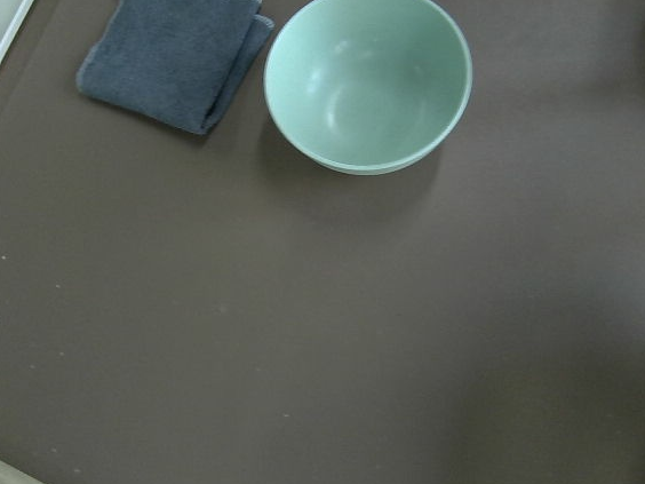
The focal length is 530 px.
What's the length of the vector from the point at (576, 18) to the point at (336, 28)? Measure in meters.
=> 0.180 m
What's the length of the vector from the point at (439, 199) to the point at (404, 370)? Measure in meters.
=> 0.120 m
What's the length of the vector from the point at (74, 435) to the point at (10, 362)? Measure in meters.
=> 0.076 m
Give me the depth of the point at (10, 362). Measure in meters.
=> 0.391 m
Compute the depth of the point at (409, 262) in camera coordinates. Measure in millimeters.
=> 366 mm
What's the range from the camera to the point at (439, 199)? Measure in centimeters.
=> 37.3 cm
